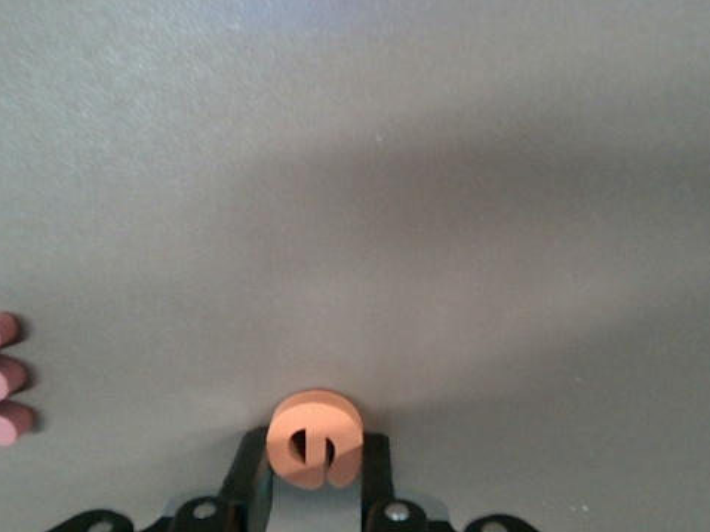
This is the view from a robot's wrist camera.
Query: If I drew a straight line from the spot at pixel (704, 369) to the spot at pixel (503, 418), how long would it be?
A) 84 mm B) 53 mm
Result: B)
Query: Distance of the spot at pixel (704, 369) from the lens?
A) 146 mm B) 69 mm
Result: A)
Query: How far off is the spot at pixel (128, 97) from whoever took this picture?
A) 30 mm B) 137 mm C) 65 mm D) 14 mm
Result: B)
Query: Is the spot at pixel (252, 360) more than 270 mm from where the picture was taken?
A) No B) Yes
Result: A)
Query: depth from camera for the spot at pixel (503, 418)
A) 153 mm B) 72 mm
Result: A)
Query: How far does the spot at pixel (252, 360) sit from the spot at pixel (541, 455)?
A) 124 mm B) 82 mm C) 189 mm
Result: B)
Query: Give me the depth of the spot at pixel (541, 455).
A) 155 mm B) 71 mm C) 33 mm D) 336 mm
Result: A)
